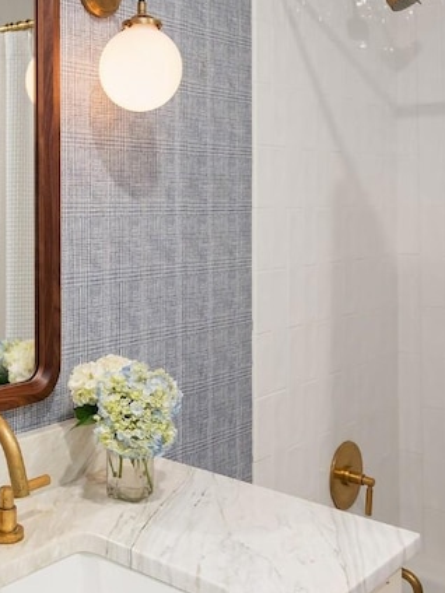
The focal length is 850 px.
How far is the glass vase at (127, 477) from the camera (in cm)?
141.9
